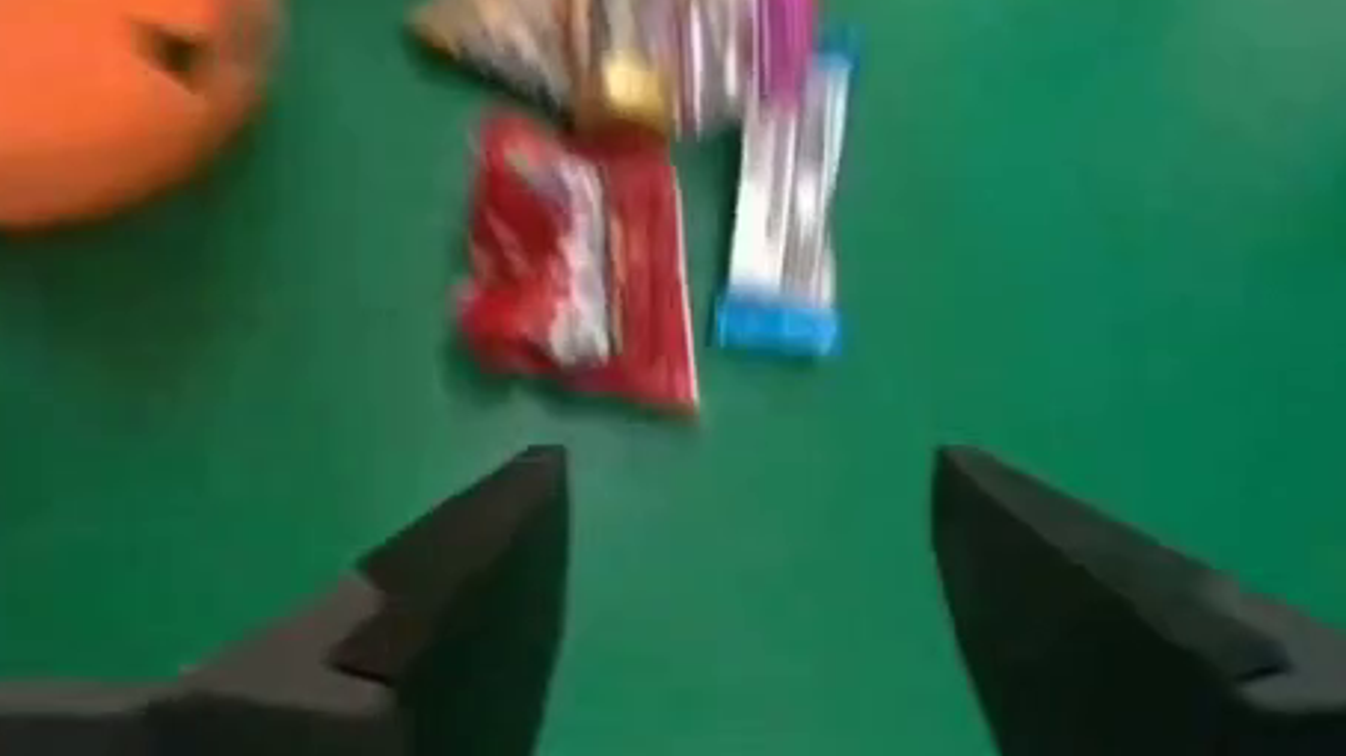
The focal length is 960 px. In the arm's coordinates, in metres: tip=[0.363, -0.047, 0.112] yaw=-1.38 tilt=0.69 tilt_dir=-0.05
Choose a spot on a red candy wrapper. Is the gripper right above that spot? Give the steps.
Red candy wrapper: pixel (573, 300)
Where the gripper would land: (617, 571)
Offset right in the image: about -0.014 m
Offset up in the image: about 0.059 m
Image right, in the arm's axes = (cos(yaw), sin(yaw)) = (cos(-1.38), sin(-1.38)) = (0.190, -0.982)
Image up, in the arm's axes = (-sin(yaw), cos(yaw)) = (0.982, 0.190)
Move = offset right * image right + offset up * image up = -0.014 * (0.190, -0.982) + 0.059 * (0.982, 0.190) = (0.055, 0.025) m
Target = tip + move = (0.363, -0.047) + (0.055, 0.025) = (0.418, -0.022) m
Distance to move = sqrt(0.055^2 + 0.025^2) = 0.060 m
Lined up (within 0.02 m)? 0.060 >= 0.02, so no
